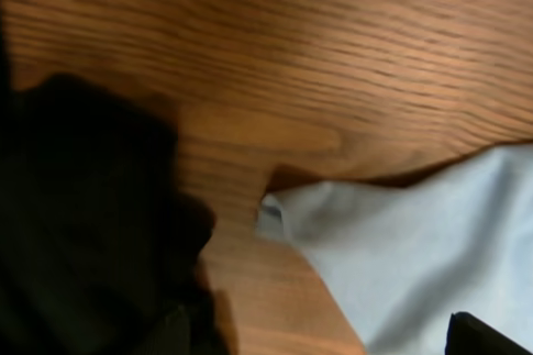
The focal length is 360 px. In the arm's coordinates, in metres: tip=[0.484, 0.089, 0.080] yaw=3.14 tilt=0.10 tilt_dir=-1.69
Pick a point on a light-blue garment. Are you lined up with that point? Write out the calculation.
Light-blue garment: at (522, 242)
Spot straight below the gripper: (316, 201)
Offset right in the picture ≈ 0.111 m
Offset up in the picture ≈ -0.023 m
Picture right, in the arm's axes = (cos(yaw), sin(yaw)) = (cos(3.14), sin(3.14)) = (-1.000, 0.002)
Picture up, in the arm's axes = (-sin(yaw), cos(yaw)) = (-0.002, -1.000)
Move = offset right * picture right + offset up * picture up = 0.111 * (-1.000, 0.002) + (-0.023) * (-0.002, -1.000) = (-0.111, 0.023) m
Goal = tip + move = (0.484, 0.089) + (-0.111, 0.023) = (0.373, 0.112) m
Distance to move = sqrt((-0.111)^2 + 0.023^2) = 0.113 m
Lined up (within 0.02 m)? 0.113 >= 0.02, so no
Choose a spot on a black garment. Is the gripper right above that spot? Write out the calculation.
Black garment: at (90, 311)
Spot straight below the gripper: (316, 201)
Offset right in the picture ≈ -0.107 m
Offset up in the picture ≈ -0.045 m
Picture right, in the arm's axes = (cos(yaw), sin(yaw)) = (cos(3.14), sin(3.14)) = (-1.000, 0.002)
Picture up, in the arm's axes = (-sin(yaw), cos(yaw)) = (-0.002, -1.000)
Move = offset right * picture right + offset up * picture up = -0.107 * (-1.000, 0.002) + (-0.045) * (-0.002, -1.000) = (0.107, 0.045) m
Goal = tip + move = (0.484, 0.089) + (0.107, 0.045) = (0.591, 0.134) m
Distance to move = sqrt(0.107^2 + 0.045^2) = 0.116 m
Lined up (within 0.02 m)? 0.116 >= 0.02, so no
